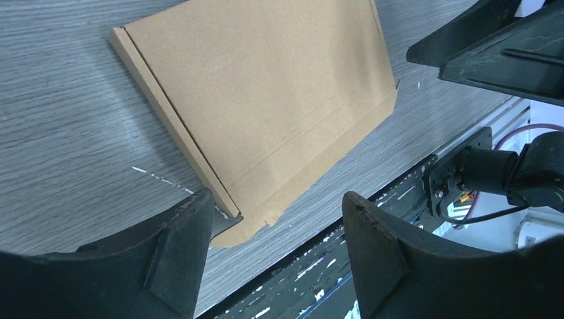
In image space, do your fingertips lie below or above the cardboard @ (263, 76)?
Below.

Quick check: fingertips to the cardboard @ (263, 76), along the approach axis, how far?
Roughly 8.6cm.

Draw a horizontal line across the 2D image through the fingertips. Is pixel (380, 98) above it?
Yes.

